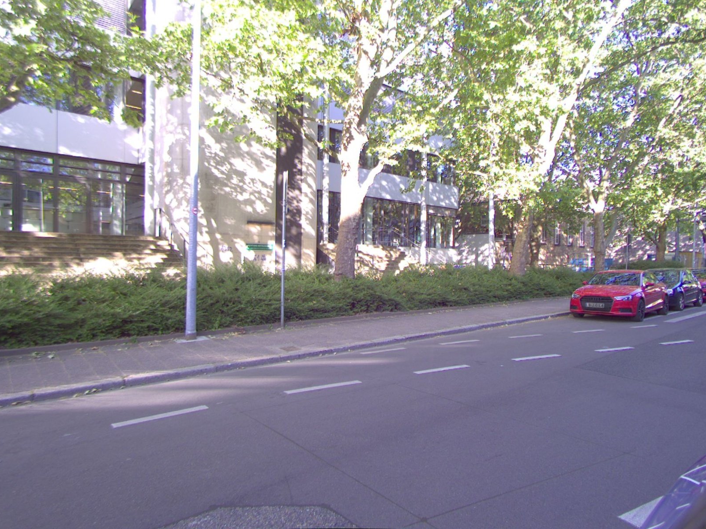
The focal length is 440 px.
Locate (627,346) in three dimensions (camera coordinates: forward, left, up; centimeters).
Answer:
(813, -500, -144)

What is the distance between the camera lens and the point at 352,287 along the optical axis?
11126 mm

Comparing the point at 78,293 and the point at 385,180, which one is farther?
the point at 385,180

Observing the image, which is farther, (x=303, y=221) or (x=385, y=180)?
(x=385, y=180)

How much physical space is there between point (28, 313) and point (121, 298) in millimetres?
1548

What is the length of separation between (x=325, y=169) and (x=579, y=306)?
12.9 m

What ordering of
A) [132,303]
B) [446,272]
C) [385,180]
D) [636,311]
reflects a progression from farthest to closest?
[385,180] > [446,272] > [636,311] > [132,303]

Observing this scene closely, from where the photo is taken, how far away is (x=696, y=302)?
18215mm

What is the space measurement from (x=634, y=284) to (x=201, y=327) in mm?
11646

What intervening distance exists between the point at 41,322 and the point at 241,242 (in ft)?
35.7

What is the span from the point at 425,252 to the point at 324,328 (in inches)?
704

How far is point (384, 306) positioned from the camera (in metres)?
11.7

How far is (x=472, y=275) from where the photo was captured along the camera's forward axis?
15.4 m

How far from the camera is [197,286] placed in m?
9.68

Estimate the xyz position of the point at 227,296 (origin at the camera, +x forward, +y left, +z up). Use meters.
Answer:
(9.05, 2.61, -0.64)

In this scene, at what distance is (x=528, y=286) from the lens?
16.5m

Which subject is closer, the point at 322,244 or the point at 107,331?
the point at 107,331

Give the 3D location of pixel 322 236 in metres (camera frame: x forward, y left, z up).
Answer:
(21.23, 1.49, 1.30)

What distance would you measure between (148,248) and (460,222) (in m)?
34.7

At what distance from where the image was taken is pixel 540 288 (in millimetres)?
17060

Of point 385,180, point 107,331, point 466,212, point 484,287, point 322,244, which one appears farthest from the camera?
point 466,212

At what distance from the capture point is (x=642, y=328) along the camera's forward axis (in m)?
10.5

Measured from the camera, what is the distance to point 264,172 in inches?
711
